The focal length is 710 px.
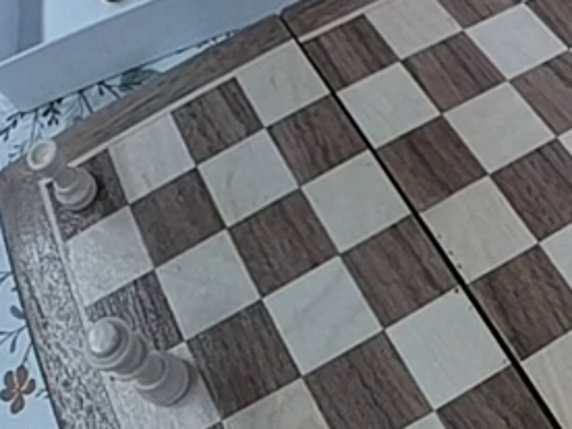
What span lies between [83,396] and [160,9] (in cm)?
17.0

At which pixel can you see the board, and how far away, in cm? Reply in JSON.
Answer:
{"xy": [527, 249], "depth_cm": 22.0}

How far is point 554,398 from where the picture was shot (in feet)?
0.642

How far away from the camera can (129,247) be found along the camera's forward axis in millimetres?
256

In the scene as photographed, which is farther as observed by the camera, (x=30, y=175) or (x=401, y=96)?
(x=30, y=175)

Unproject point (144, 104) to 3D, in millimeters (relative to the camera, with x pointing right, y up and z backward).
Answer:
(-59, 45, -286)

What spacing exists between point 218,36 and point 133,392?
0.176 m

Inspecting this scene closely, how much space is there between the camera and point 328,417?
0.690ft

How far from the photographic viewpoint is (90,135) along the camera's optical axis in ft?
0.939

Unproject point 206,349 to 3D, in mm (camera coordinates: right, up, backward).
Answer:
(-27, -44, -230)

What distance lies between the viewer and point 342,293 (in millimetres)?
228

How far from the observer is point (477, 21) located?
0.881 feet

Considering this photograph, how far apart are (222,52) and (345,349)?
0.138m

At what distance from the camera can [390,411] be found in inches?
8.13

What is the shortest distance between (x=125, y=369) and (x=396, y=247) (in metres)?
0.096

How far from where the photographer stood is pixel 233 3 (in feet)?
1.026

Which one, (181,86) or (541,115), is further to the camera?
(181,86)

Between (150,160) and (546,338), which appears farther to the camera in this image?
(150,160)
